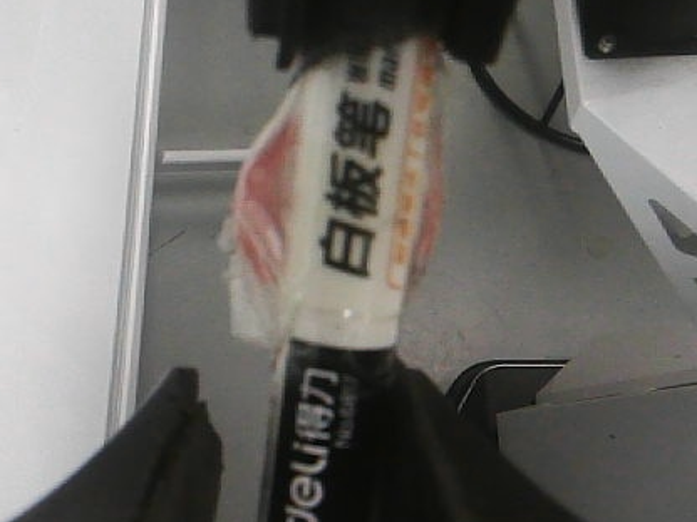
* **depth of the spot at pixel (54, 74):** 0.401 metres
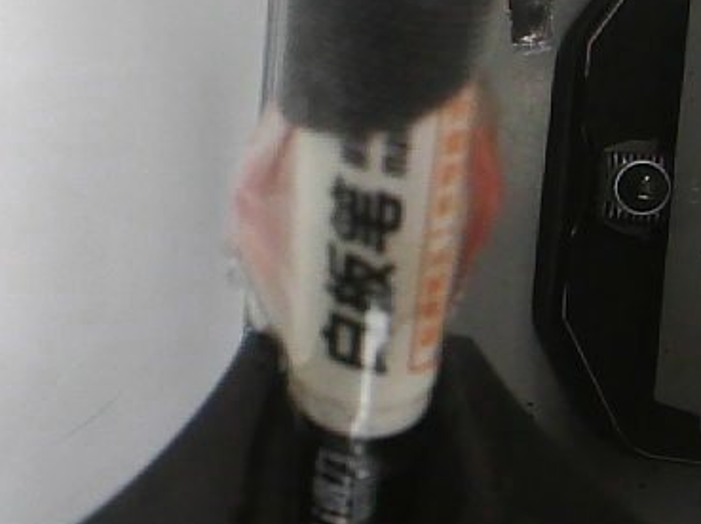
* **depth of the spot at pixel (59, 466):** 0.296 metres
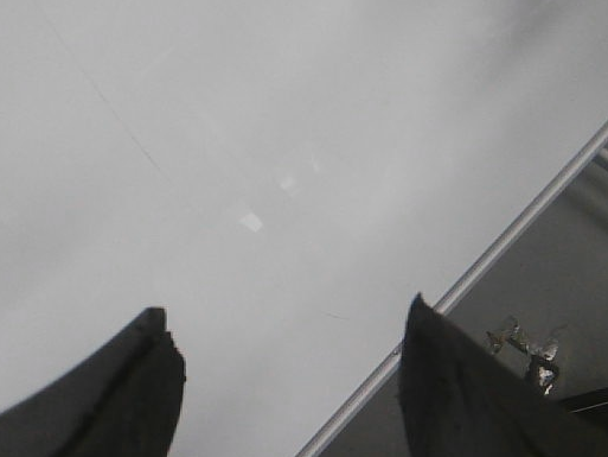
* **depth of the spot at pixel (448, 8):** 0.321 metres
